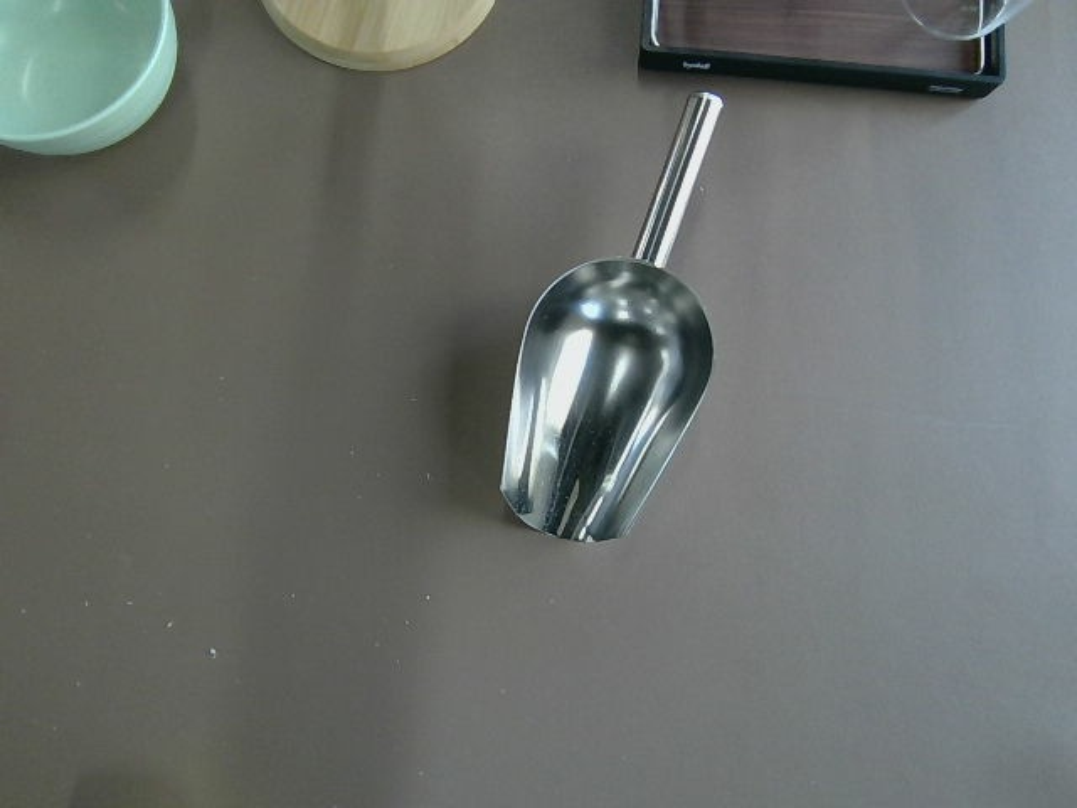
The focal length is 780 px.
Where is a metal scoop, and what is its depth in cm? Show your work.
Location: (615, 352)
Endpoints: (544, 293), (711, 333)
Apparent span = √((711 - 544)² + (333 - 293)²) = 172 px
Actual span ≈ 8.7 cm
Distance from the camera = focal length × actual span / apparent span = 780 × 8.7 / 172 = 39.5 cm
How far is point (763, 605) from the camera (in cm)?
41.0
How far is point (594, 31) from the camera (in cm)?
46.5
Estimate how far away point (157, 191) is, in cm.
44.3
